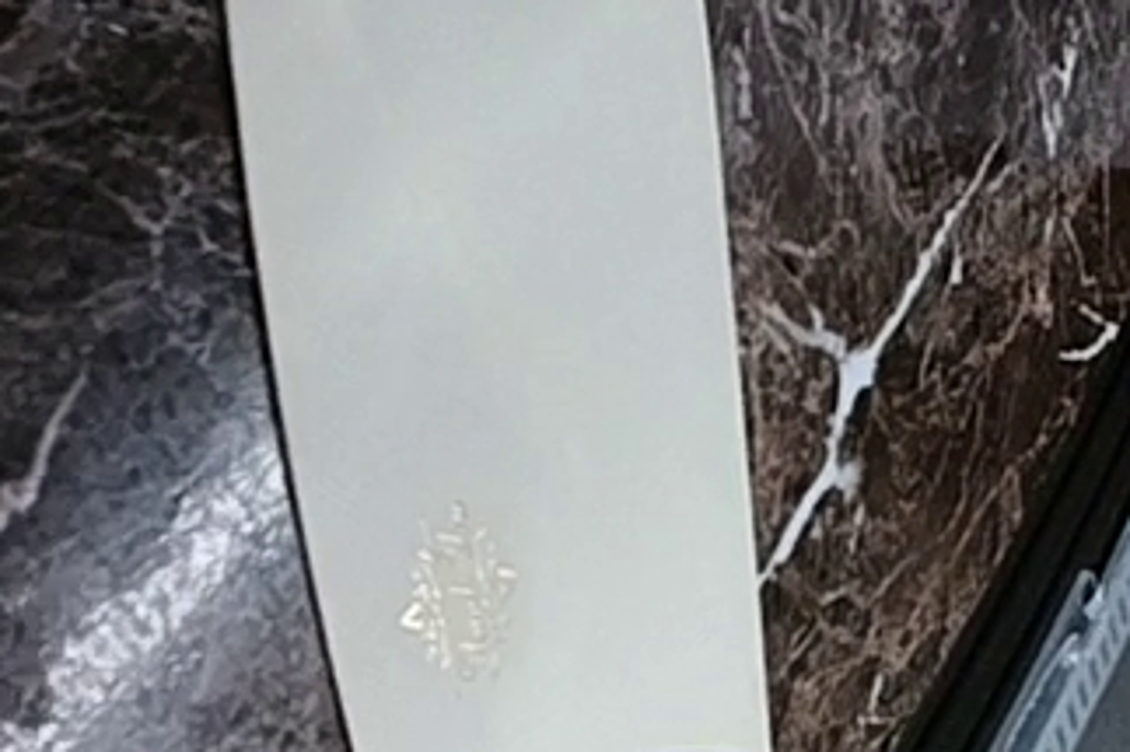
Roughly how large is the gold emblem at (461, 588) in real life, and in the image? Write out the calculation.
Physical size ~ 2.7 cm
Opposite edges: (444, 668), (475, 524)
Size in the image = sqrt((475 - 444)**2 + (668 - 524)**2) = 147 px
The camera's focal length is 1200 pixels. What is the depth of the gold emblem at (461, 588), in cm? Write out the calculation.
Distance = focal length * physical size / size in the image = 1200 * 2.7 / 147 = 22.0 cm
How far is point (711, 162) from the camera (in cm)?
25.2
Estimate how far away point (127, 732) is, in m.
0.164
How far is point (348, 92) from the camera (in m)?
0.183
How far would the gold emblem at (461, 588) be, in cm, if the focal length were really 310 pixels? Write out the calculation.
Distance = focal length * physical size / size in the image = 310 * 2.7 / 147 = 5.7 cm
